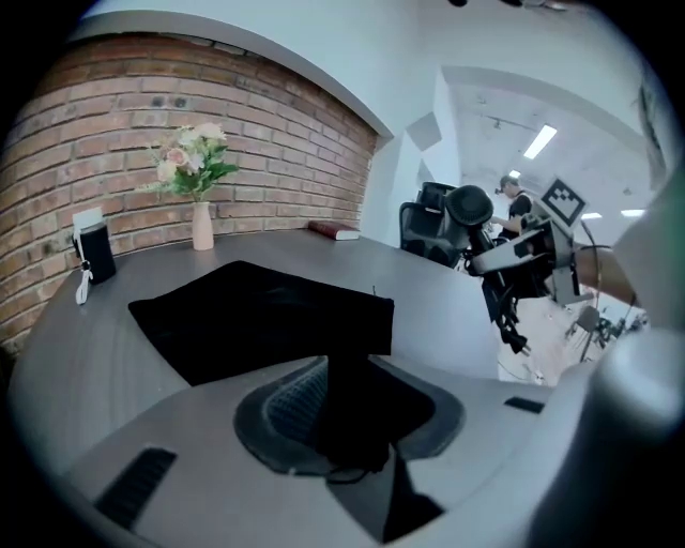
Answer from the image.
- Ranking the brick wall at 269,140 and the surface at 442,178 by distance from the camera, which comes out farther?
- the surface at 442,178
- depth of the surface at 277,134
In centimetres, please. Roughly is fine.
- 49 centimetres
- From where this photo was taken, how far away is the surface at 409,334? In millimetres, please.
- 231 millimetres
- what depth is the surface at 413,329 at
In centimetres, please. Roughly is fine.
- 24 centimetres
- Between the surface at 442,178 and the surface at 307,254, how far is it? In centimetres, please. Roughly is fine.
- 252 centimetres
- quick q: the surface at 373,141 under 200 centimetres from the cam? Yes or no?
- yes
